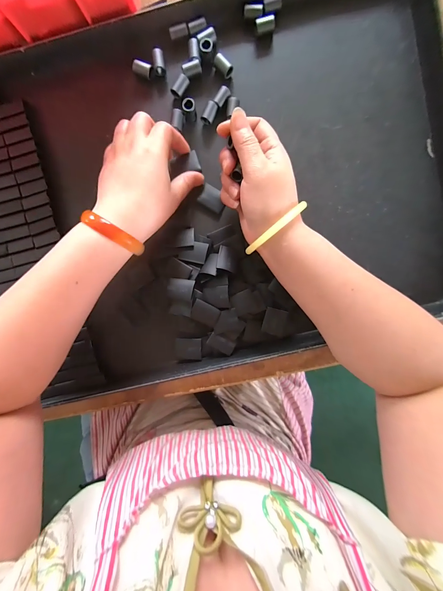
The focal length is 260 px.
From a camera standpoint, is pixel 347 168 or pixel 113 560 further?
pixel 347 168

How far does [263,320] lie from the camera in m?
0.313

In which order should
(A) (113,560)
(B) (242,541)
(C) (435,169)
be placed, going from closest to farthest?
(A) (113,560)
(B) (242,541)
(C) (435,169)

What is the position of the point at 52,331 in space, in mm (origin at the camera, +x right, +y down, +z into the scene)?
(-148, 32, 228)

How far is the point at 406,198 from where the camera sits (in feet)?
0.983

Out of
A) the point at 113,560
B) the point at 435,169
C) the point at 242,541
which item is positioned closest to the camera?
the point at 113,560

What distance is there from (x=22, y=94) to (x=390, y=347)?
480 millimetres

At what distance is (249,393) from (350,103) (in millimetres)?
408

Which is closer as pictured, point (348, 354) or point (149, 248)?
point (348, 354)

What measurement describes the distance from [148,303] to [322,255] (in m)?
0.204

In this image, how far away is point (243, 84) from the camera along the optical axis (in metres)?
0.299

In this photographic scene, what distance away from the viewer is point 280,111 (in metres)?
0.295

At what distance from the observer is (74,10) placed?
0.878ft

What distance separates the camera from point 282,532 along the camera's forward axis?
0.201m

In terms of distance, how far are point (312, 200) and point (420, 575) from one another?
0.324m

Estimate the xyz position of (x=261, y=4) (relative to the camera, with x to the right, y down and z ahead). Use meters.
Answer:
(0.043, -0.310, 0.277)

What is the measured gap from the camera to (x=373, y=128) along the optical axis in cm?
29.3

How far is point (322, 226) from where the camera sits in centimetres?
30.6

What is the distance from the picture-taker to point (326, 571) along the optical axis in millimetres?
184

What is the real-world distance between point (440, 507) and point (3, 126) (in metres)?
0.544

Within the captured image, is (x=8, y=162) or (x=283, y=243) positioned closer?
(x=283, y=243)

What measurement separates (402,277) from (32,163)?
1.487 feet

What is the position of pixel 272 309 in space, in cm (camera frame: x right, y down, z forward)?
(6.1, 1.6, 30.9)
